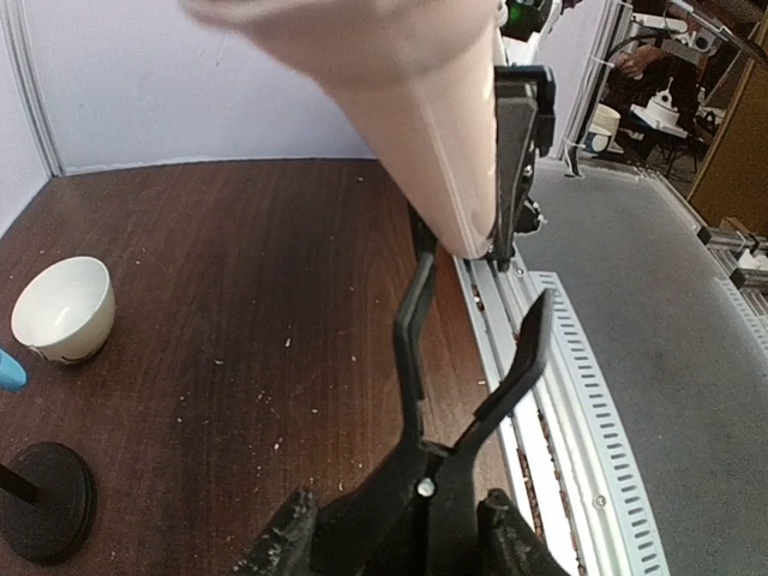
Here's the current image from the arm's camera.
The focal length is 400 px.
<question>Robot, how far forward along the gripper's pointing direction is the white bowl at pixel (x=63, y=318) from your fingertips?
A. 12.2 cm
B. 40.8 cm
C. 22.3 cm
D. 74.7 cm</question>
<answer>C. 22.3 cm</answer>
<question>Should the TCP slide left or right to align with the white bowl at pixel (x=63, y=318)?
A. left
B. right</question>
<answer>A. left</answer>
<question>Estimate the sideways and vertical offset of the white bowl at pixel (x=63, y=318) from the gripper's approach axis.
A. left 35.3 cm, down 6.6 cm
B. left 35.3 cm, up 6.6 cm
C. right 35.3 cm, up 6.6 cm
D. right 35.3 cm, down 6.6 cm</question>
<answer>A. left 35.3 cm, down 6.6 cm</answer>
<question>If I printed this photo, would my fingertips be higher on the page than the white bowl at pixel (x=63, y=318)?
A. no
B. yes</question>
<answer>A. no</answer>
